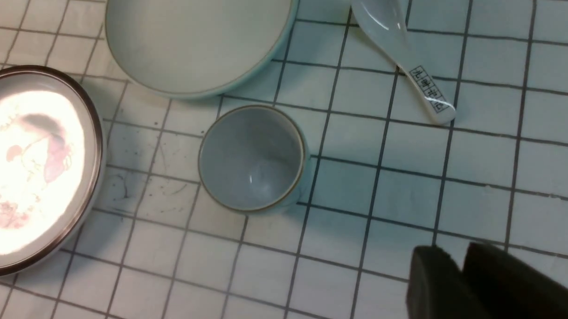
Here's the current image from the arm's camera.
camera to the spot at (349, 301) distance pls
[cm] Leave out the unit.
30.9
